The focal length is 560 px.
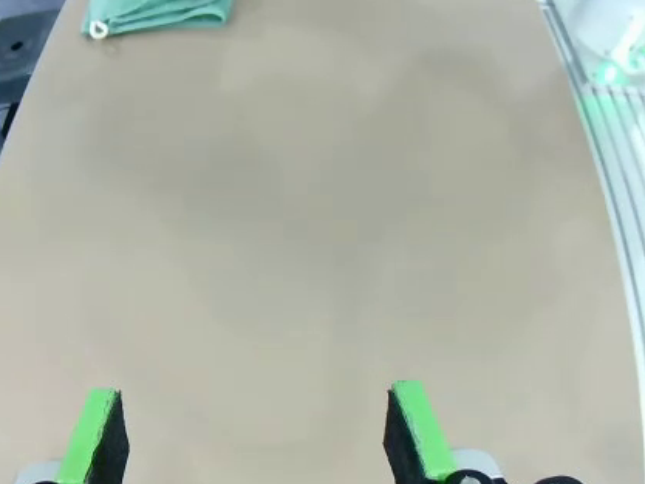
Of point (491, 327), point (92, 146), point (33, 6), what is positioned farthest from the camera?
point (33, 6)

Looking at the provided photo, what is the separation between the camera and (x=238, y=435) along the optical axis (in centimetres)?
38.5

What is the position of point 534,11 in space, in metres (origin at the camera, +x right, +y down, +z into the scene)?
(0.268, -0.283, 0.624)

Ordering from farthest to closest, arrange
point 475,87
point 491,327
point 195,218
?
1. point 475,87
2. point 195,218
3. point 491,327

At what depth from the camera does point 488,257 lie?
45.9cm

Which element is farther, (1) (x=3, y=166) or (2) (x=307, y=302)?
(1) (x=3, y=166)

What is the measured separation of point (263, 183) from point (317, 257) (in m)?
0.09

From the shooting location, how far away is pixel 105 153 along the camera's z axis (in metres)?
0.50

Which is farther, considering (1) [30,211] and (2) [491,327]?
(1) [30,211]

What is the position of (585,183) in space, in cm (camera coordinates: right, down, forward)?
(25.5, -5.7, 50.1)

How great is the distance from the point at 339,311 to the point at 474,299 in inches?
4.33

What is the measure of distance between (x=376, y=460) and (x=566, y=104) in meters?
0.41

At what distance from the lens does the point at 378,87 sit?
1.797 feet

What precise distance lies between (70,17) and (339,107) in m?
0.37

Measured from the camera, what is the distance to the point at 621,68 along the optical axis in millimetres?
751

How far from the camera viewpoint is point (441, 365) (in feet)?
1.36

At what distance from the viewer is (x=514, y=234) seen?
18.55 inches

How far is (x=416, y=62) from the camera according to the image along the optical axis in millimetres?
568

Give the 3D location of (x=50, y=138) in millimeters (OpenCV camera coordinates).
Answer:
(-272, -107, 513)

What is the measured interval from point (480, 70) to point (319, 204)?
0.804 ft

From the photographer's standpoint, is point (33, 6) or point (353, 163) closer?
point (353, 163)

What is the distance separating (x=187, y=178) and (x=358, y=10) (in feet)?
0.95

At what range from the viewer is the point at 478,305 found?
43.9 centimetres
